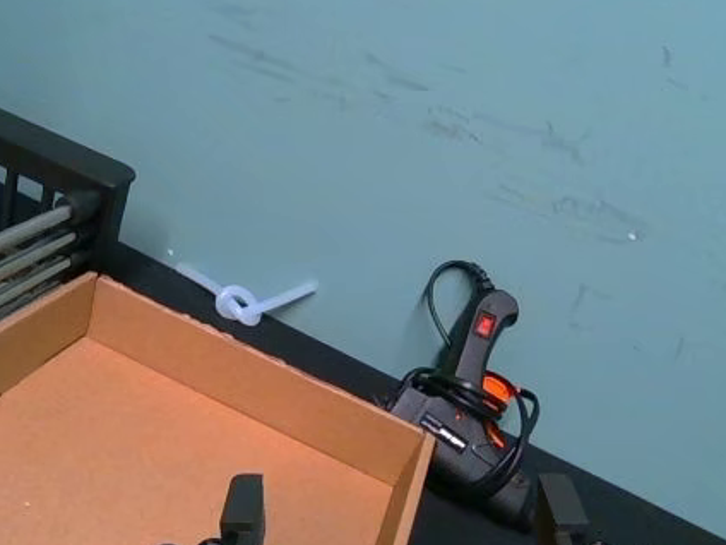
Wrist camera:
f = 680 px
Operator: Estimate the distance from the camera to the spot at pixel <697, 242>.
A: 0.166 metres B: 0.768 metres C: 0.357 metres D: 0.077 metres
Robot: C
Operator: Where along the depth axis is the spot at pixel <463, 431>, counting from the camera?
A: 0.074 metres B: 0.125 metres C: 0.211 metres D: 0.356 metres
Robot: D
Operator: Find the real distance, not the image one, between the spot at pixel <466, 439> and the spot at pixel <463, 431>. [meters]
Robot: 0.005 metres
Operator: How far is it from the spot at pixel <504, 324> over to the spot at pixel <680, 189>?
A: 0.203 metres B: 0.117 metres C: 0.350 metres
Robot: B
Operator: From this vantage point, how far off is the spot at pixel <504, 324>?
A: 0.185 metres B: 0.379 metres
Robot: B
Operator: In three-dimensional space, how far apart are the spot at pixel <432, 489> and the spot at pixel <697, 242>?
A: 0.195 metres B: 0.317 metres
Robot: A
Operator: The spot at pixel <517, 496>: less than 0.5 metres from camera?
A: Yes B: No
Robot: A
